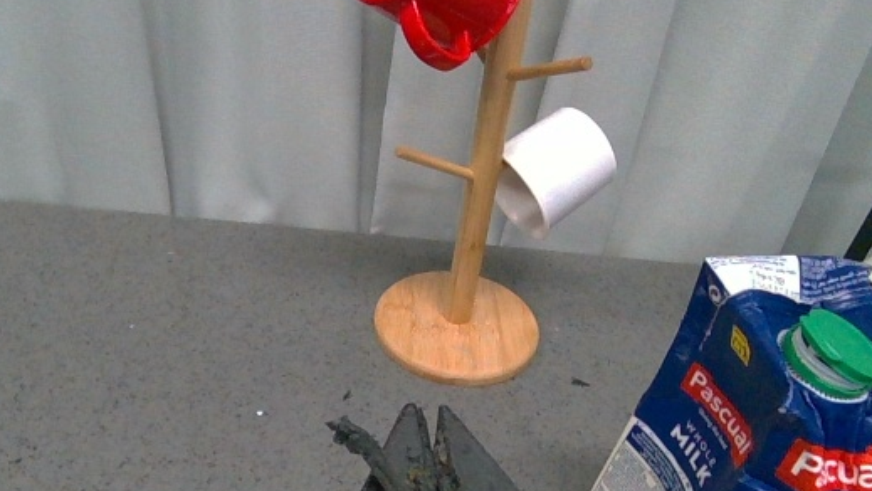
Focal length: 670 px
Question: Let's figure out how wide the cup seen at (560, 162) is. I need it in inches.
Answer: The estimated width of the cup seen at (560, 162) is 2.5 in.

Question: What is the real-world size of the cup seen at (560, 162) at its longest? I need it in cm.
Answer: At its longest, the cup seen at (560, 162) measures roughly 9.1 cm.

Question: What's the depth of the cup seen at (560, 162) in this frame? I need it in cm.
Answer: Looking through the camera, the cup seen at (560, 162) is about 44.8 cm away.

